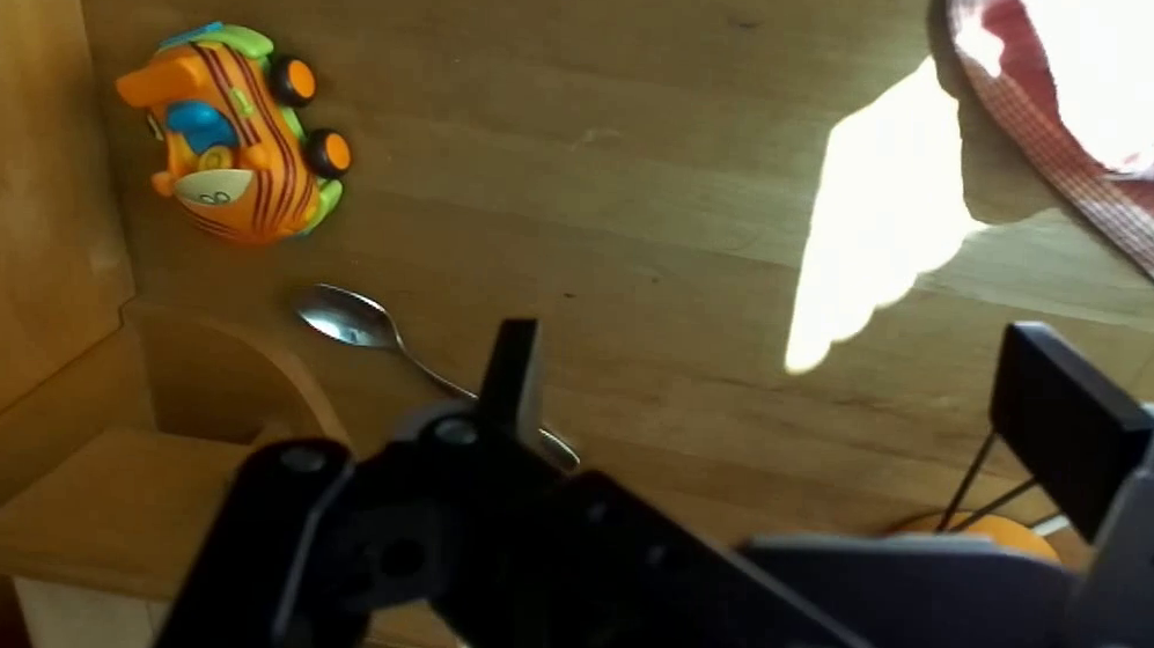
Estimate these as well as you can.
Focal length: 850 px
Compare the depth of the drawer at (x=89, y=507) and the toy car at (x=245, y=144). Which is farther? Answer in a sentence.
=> Between the toy car at (x=245, y=144) and the drawer at (x=89, y=507), the one that lies farther from the camera is the toy car.
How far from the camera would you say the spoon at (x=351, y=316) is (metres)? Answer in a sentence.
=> Along the camera's viewing axis, the spoon at (x=351, y=316) is 0.531 metres out.
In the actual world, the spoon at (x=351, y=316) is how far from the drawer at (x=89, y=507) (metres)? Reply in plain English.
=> Straight-line distance, the spoon at (x=351, y=316) to the drawer at (x=89, y=507): 0.194 metres.
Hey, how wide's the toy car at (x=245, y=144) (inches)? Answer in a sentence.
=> To grasp the toy car at (x=245, y=144), the gripper must open about 3.8 inches.
